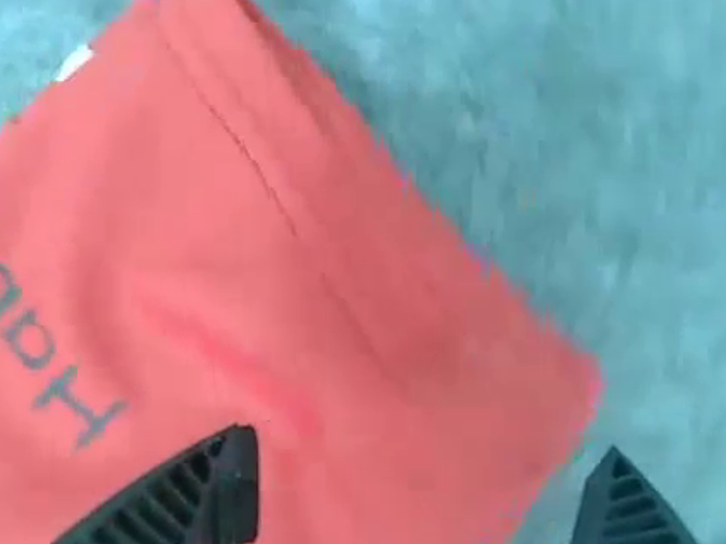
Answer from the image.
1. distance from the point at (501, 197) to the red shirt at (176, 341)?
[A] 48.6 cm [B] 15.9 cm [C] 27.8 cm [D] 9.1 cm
[D]
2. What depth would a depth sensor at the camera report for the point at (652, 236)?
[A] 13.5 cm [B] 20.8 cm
[B]
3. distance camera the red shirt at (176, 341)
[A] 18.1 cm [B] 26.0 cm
[A]
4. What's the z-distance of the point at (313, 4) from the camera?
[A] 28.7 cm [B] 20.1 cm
[B]
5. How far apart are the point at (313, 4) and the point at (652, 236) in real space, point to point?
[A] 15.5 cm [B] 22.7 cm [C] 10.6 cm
[C]
